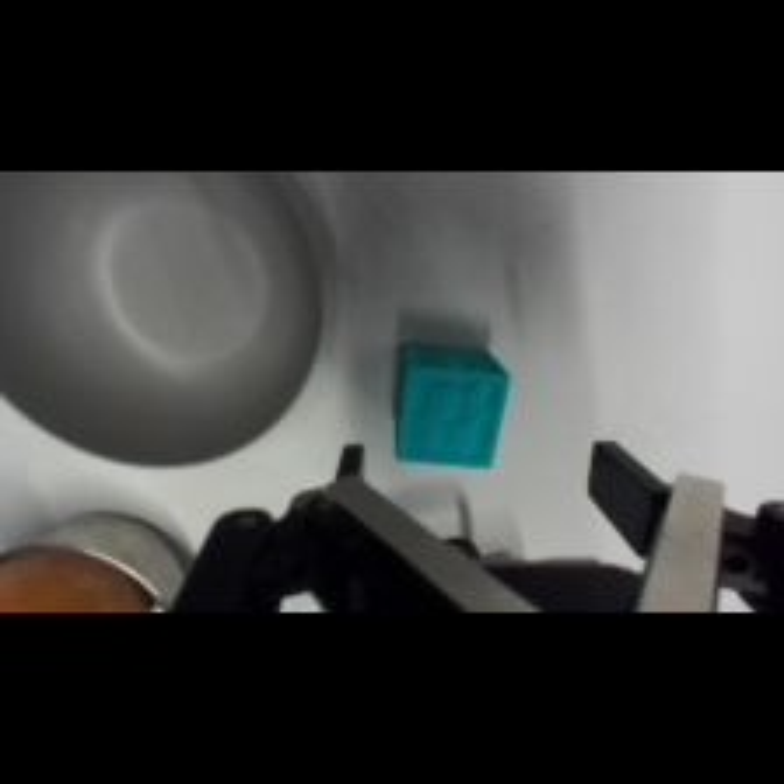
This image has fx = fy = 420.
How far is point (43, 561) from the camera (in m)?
0.25
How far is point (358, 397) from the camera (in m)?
0.27
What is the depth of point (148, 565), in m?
0.27
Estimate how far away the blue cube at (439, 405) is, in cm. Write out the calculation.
Physical span ≈ 5.3 cm
Edge pixels: (402, 402), (503, 412)
Apparent span = sqrt((503 - 402)^2 + (412 - 402)^2) = 101 px
Depth = focal length * physical span / apparent span = 420 * 5.3 / 101 = 22.0 cm
